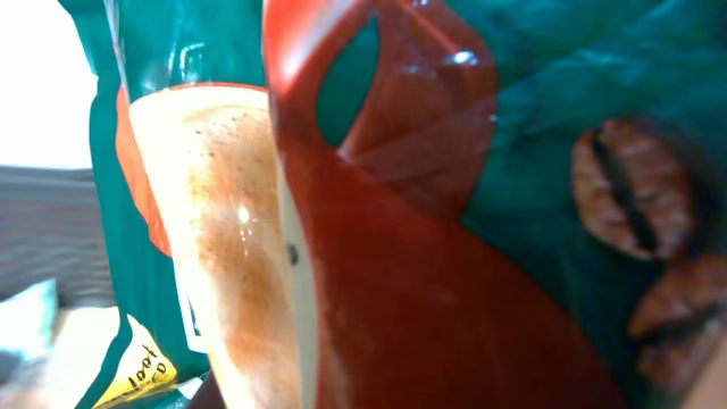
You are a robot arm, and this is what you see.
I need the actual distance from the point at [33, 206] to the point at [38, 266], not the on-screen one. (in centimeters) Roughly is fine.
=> 11
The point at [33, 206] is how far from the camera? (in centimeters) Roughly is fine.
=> 36
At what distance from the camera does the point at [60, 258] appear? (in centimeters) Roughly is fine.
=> 42
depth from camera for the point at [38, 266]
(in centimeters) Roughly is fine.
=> 42
